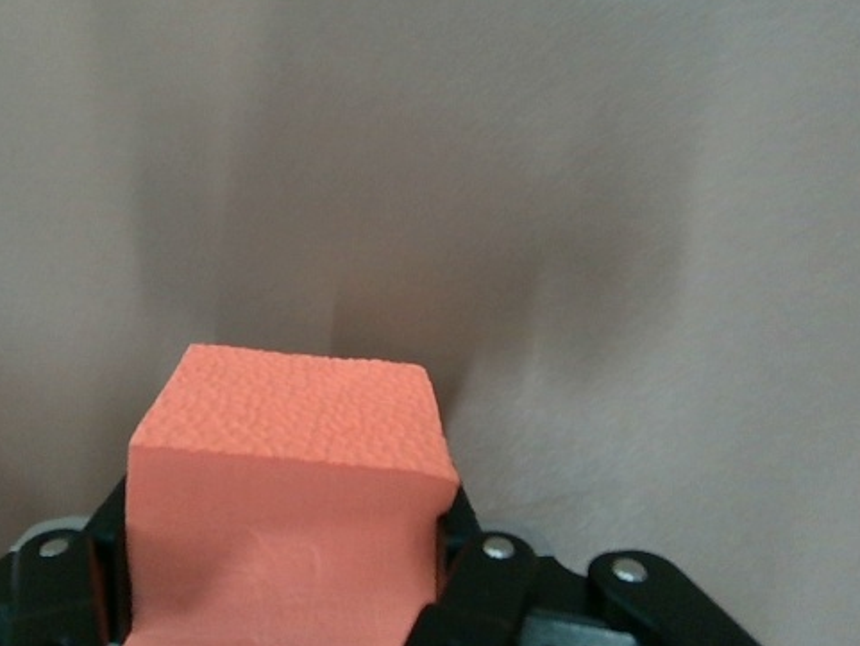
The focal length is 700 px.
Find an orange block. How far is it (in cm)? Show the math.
Position in the image: (290, 478)
Endpoints: (128, 504), (439, 516)
Span in the image = √((439 − 128)² + (516 − 504)²) = 311 px
Physical span ≈ 5.4 cm
Depth = focal length × physical span ÷ span in the image = 700 × 5.4 ÷ 311 = 12.2 cm
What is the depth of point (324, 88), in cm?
18.3
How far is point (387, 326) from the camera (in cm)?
18.7
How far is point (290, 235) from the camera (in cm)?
19.1
